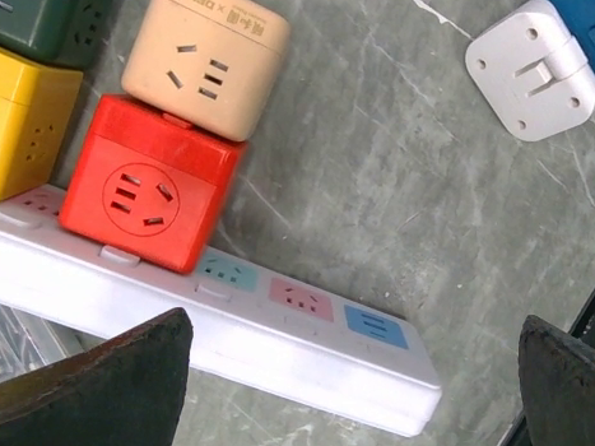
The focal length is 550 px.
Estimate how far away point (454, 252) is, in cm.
32.9
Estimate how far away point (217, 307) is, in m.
0.233
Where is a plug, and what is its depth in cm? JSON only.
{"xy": [208, 55], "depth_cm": 23.1}
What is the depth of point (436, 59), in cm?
30.6
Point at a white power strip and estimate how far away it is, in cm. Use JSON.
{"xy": [289, 339], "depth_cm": 23.8}
